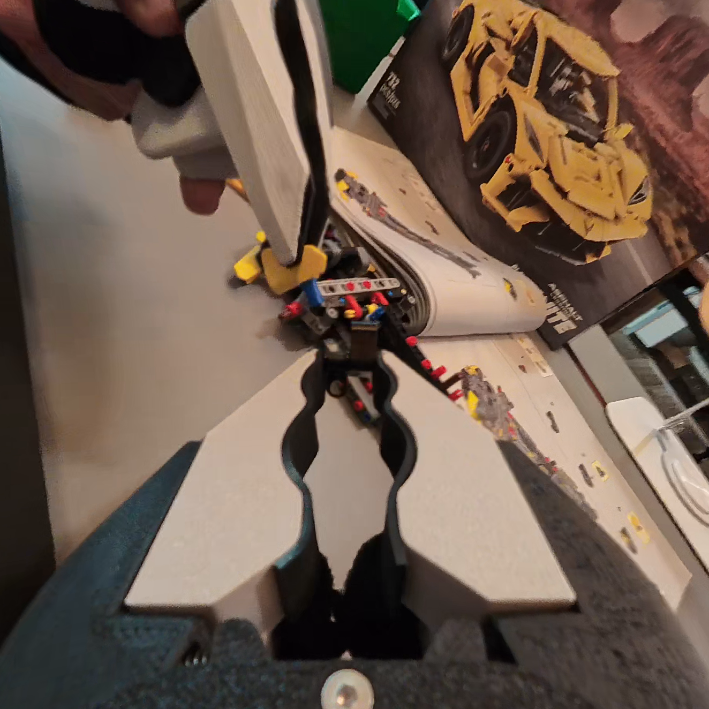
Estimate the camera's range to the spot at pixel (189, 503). 8cm
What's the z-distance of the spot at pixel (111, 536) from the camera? 7cm
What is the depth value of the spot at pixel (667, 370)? 345cm
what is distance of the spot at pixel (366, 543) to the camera 19cm
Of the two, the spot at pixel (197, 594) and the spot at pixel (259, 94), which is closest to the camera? The spot at pixel (197, 594)
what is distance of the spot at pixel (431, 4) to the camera 51cm
